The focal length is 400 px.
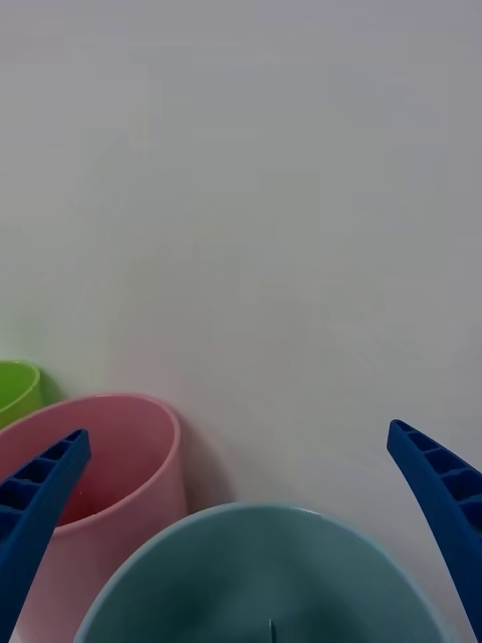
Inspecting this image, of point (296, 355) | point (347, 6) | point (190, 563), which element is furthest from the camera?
point (296, 355)

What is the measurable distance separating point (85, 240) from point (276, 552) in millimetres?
291

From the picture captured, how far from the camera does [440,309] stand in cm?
21.7

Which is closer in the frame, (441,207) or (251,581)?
(441,207)

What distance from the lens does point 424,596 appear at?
0.18 metres

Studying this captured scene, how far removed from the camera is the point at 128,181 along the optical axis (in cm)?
30.7

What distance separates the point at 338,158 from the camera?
0.22m

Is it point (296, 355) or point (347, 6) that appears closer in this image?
point (347, 6)

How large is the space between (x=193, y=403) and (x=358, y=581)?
0.608 ft

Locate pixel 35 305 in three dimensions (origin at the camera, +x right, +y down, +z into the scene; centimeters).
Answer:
(-21.9, -2.0, 42.8)

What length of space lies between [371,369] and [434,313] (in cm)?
5.2

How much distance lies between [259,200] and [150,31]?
0.14 metres

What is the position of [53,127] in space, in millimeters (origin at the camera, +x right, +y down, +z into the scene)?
(-155, -168, 331)

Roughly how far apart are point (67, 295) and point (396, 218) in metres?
0.31

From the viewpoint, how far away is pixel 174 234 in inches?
11.75

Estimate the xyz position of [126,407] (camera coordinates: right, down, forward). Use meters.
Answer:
(-0.106, 0.079, 0.377)

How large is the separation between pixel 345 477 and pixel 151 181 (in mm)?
263

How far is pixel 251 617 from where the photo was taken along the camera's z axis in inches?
9.82

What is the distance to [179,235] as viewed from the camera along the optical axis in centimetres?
29.6

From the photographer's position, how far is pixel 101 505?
1.329ft

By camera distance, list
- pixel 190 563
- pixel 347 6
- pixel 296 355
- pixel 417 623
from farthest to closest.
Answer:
1. pixel 296 355
2. pixel 190 563
3. pixel 347 6
4. pixel 417 623

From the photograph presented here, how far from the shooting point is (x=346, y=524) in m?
0.22

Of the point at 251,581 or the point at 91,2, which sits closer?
the point at 251,581
